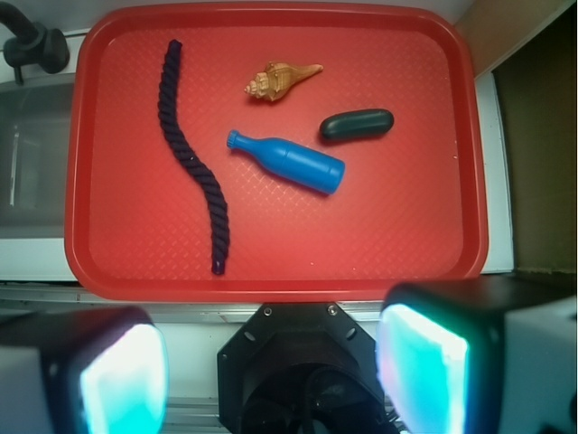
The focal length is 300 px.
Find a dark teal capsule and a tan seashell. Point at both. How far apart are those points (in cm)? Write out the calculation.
Dark teal capsule: pixel (357, 125), depth ~ 28.0 cm
Tan seashell: pixel (280, 80), depth ~ 27.1 cm
Gap in the image plane ~ 8.3 cm
Depth gap = 28.0 - 27.1 = 0.9 cm
Distance = sqrt(gap in the image plane**2 + depth gap**2) = sqrt(8.3**2 + 0.9**2) = 8.3 cm
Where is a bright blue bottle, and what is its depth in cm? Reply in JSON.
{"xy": [289, 163], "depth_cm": 27.0}
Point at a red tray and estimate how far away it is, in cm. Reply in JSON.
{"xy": [461, 226], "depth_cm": 29.5}
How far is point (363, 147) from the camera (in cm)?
29.8
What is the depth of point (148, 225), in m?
0.287
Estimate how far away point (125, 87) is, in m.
0.297
